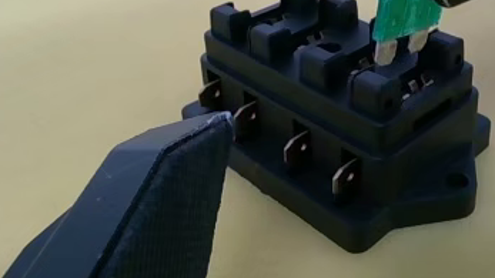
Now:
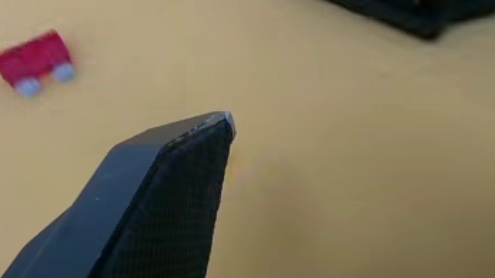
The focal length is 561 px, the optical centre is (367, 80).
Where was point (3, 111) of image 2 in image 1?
out of view
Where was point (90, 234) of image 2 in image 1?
on the gripper
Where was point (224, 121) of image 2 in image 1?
on the gripper
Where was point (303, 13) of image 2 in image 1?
hidden
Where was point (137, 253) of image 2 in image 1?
on the gripper
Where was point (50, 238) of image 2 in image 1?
on the gripper
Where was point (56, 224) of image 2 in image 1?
on the gripper
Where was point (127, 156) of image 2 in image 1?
on the gripper
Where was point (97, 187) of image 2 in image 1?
on the gripper
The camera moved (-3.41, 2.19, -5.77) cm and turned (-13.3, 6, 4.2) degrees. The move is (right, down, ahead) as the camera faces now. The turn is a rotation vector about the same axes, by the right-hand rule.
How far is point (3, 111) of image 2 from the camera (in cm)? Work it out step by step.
Match in image 1: out of view, so can't triangulate
Depth ≈ 15.8 cm
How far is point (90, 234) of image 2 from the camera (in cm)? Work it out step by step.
Match in image 1: it moves with the camera, so can't triangulate
Depth ≈ 6.1 cm
